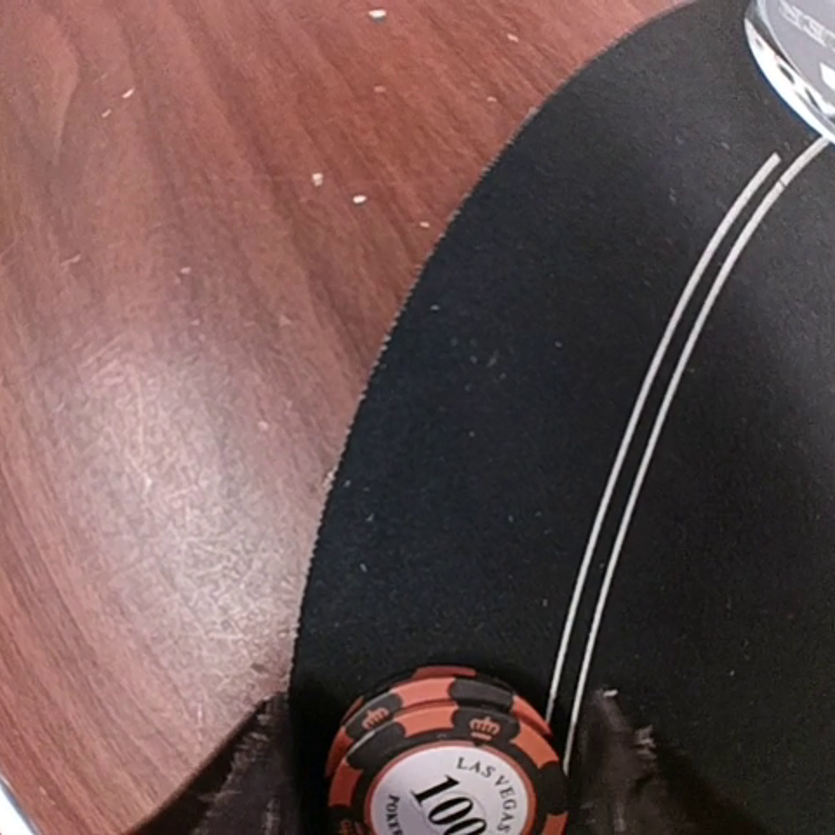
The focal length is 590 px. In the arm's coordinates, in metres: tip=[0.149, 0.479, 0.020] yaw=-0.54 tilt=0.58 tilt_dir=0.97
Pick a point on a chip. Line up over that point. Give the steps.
Chip: pixel (454, 769)
Where the gripper would land: (444, 729)
Gap right in the picture: about 0.001 m
Gap up in the picture: about -0.003 m
Picture right, in the arm's axes = (cos(yaw), sin(yaw)) = (cos(-0.54), sin(-0.54)) = (0.858, -0.514)
Picture up, in the arm's axes = (-sin(yaw), cos(yaw)) = (0.514, 0.858)
Move = gap right * picture right + gap up * picture up = 0.001 * (0.858, -0.514) + (-0.003) * (0.514, 0.858) = (-0.001, -0.003) m
Goal = tip + move = (0.149, 0.479) + (-0.001, -0.003) = (0.148, 0.476) m
Length of the move = sqrt((-0.001)^2 + (-0.003)^2) = 0.003 m
Already lined up (within 0.02 m)? 0.003 < 0.02, so yes
